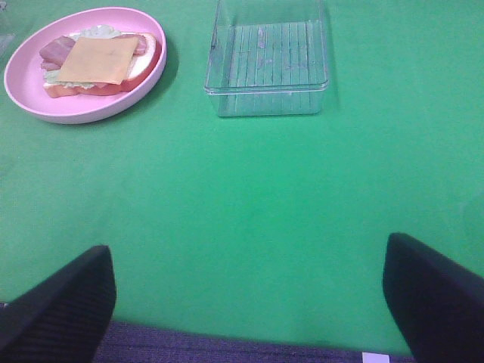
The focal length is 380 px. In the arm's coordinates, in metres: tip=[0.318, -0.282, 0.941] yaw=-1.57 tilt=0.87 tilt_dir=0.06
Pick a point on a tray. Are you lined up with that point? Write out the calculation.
Tray: at (266, 91)
Spot straight below the gripper: (252, 333)
Error right in the image ≈ 0.018 m
Error up in the image ≈ 0.234 m
Image right, in the arm's axes = (cos(yaw), sin(yaw)) = (cos(-1.57), sin(-1.57)) = (0.001, -1.000)
Image up, in the arm's axes = (-sin(yaw), cos(yaw)) = (1.000, 0.001)
Move = error right × image right + error up × image up = 0.018 × (0.001, -1.000) + 0.234 × (1.000, 0.001) = (0.234, -0.018) m
Target = tip + move = (0.318, -0.282) + (0.234, -0.018) = (0.552, -0.300) m
Length of the move = √(0.234² + (-0.018)²) = 0.235 m
Lined up (within 0.02 m)? 0.235 ≥ 0.02, so no
